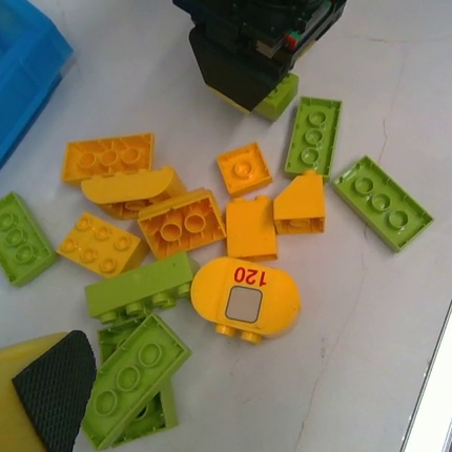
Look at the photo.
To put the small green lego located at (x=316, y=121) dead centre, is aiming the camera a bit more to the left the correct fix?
No
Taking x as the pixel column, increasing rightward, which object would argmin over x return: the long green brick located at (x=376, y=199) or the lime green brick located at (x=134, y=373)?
The lime green brick
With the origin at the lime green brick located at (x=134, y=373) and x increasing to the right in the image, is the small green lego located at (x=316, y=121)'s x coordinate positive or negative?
Positive
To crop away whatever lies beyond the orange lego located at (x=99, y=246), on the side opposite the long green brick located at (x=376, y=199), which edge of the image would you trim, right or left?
Left
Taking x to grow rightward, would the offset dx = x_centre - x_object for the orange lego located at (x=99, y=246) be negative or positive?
Positive
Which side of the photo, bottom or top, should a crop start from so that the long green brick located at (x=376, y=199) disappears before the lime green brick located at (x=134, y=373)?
Top
